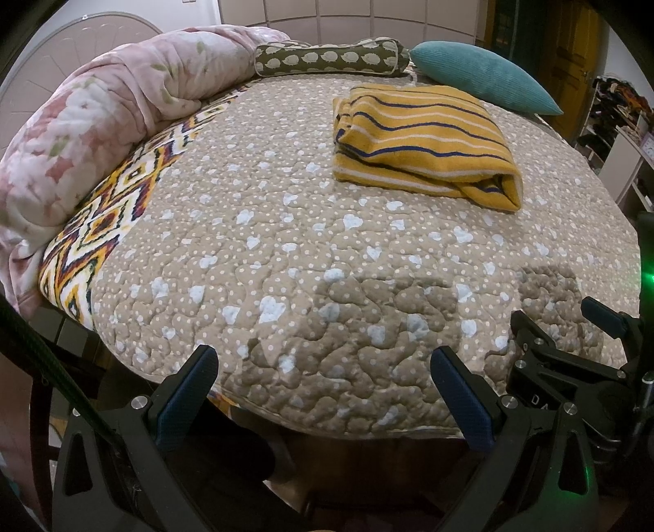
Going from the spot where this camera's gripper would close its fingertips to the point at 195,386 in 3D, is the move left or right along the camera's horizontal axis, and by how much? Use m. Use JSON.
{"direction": "left", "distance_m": 0.052}

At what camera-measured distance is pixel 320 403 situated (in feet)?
0.470

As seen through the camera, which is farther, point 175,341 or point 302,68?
point 302,68

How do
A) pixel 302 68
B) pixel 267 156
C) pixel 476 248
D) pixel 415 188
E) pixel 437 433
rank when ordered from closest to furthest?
pixel 437 433
pixel 476 248
pixel 415 188
pixel 267 156
pixel 302 68

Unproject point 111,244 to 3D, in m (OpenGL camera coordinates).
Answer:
(-0.253, 0.036, -0.217)

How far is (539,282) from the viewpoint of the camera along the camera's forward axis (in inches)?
6.43

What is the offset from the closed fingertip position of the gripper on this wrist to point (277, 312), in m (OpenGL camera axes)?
(-0.031, 0.011, -0.031)

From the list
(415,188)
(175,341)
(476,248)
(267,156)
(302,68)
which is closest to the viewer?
(175,341)

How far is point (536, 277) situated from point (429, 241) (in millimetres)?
111

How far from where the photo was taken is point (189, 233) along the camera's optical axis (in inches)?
8.15

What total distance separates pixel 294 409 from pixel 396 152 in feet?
0.742

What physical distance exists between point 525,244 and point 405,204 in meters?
0.129

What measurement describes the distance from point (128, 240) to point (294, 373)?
0.218 m

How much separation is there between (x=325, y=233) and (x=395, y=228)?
0.189ft

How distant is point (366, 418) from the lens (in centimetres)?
14.0

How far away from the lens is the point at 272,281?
174 millimetres

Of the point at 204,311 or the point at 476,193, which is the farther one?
the point at 476,193

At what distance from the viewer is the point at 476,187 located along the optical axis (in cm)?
20.5

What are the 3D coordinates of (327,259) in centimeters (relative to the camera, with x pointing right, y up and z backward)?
(0.2, 1.1, -18.2)

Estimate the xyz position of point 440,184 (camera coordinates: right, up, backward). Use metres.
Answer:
(0.112, 0.088, -0.216)

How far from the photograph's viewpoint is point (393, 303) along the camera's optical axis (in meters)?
0.162

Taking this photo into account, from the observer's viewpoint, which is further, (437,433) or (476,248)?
(476,248)

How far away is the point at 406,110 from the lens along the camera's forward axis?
0.230 m

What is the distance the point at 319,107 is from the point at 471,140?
283mm

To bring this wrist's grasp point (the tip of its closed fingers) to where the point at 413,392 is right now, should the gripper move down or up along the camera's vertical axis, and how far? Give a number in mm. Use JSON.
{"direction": "down", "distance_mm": 39}

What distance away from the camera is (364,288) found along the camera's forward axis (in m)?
0.170

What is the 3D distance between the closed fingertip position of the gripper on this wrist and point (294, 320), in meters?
0.034
